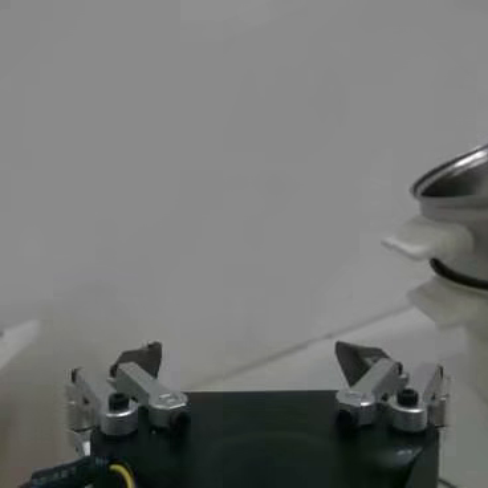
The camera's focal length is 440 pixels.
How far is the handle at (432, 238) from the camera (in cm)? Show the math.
Real size ~ 7.1 cm
Edge pixels: (383, 238), (472, 238)
Size in pixels = 472 - 383 = 89 px
Depth = focal length * real size / size in pixels = 440 * 7.1 / 89 = 35.1 cm
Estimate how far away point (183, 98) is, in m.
0.63
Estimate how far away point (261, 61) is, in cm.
62.4
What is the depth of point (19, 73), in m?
0.63
